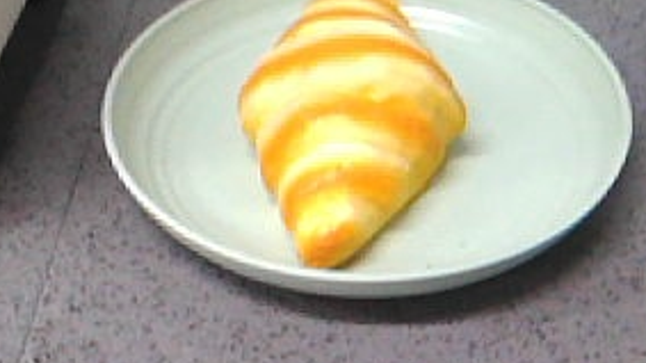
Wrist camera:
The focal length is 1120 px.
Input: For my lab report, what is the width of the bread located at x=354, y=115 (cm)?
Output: Roughly 7.4 cm
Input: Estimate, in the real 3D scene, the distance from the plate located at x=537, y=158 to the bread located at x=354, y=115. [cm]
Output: Roughly 8.2 cm
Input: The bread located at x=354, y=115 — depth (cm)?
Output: Roughly 39.1 cm
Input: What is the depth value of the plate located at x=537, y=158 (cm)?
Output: Roughly 43.0 cm
